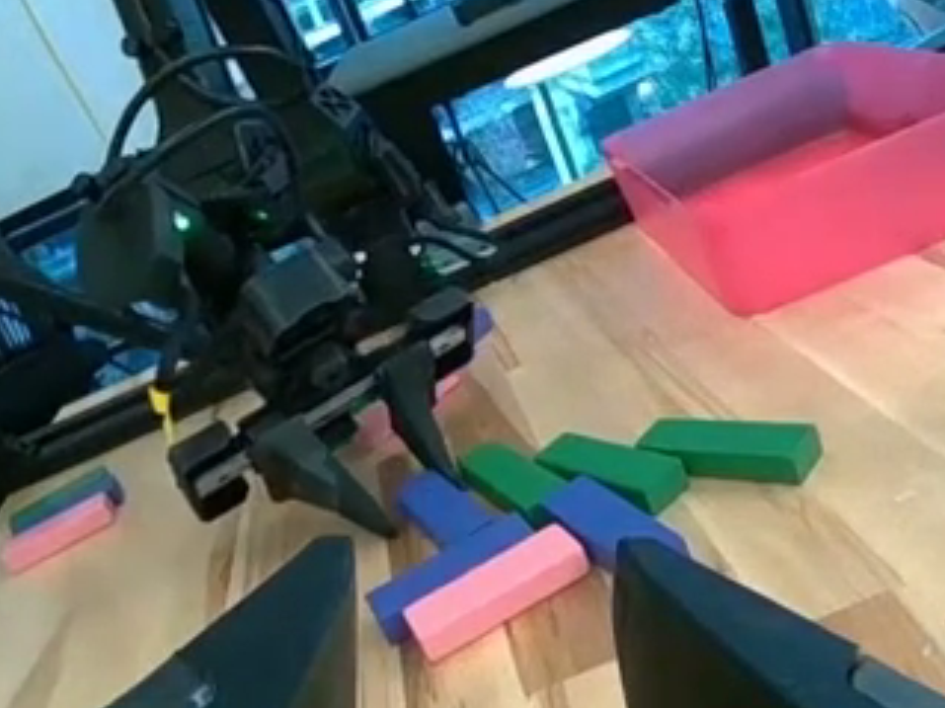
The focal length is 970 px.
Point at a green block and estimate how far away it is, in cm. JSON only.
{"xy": [748, 451], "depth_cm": 39.2}
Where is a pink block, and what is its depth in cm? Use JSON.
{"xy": [537, 567], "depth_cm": 38.2}
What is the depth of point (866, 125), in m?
0.687
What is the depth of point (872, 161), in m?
0.485
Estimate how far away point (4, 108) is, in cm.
301.9
